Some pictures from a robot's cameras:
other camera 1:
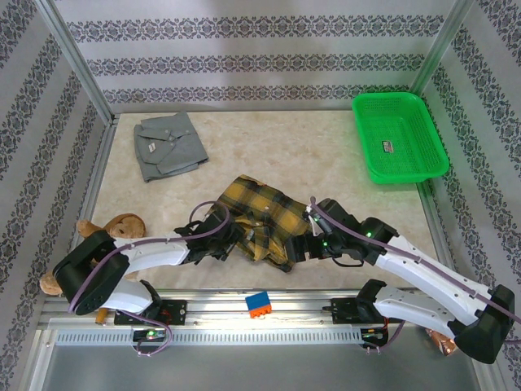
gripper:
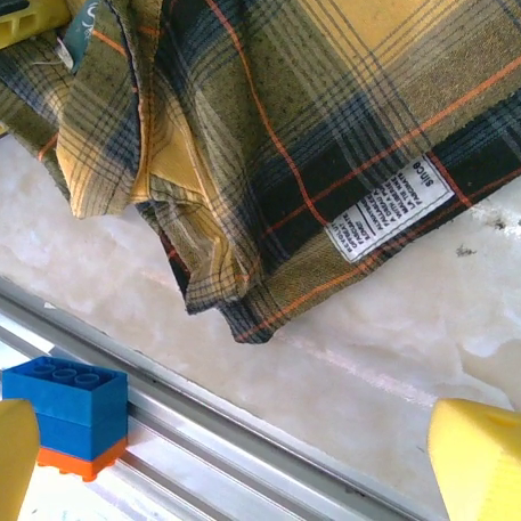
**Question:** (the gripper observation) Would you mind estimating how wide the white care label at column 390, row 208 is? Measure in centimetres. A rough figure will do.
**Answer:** 2 centimeters

